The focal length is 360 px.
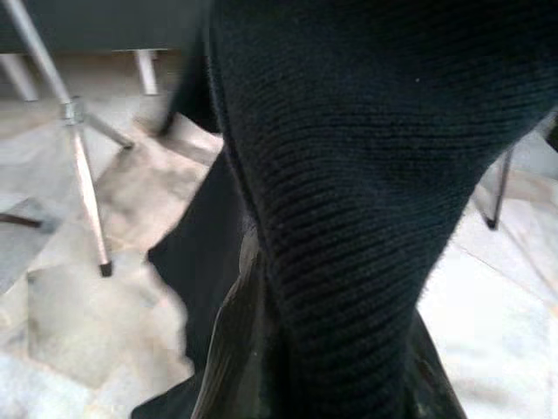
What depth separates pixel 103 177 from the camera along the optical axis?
100.2 centimetres

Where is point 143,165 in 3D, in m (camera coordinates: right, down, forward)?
(-0.412, -0.127, 1.047)

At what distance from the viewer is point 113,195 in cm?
96.7

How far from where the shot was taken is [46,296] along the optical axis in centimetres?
79.1

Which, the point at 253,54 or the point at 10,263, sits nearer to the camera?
the point at 253,54

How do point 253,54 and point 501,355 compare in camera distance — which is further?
point 501,355

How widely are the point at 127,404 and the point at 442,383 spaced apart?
0.790m

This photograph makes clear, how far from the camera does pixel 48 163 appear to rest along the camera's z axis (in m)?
1.017

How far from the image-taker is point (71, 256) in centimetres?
85.0

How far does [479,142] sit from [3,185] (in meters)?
1.195

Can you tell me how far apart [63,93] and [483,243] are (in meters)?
1.119

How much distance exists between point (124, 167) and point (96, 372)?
563 millimetres

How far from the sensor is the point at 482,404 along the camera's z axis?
0.748 metres

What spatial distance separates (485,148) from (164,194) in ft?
3.272

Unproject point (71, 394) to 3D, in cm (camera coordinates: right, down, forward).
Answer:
(-41.1, 36.6, 68.6)

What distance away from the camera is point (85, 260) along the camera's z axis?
2.780ft

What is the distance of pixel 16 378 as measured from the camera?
2.274ft

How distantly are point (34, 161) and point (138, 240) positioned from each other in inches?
17.06

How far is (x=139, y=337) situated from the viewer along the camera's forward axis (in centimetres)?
75.9

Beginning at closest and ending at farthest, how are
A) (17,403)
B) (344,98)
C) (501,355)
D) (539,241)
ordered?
(344,98)
(17,403)
(501,355)
(539,241)

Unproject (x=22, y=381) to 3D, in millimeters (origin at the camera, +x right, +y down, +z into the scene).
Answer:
(-511, 340, 691)

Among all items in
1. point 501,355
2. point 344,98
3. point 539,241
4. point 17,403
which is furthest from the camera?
point 539,241

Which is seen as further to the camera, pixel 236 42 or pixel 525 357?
pixel 525 357
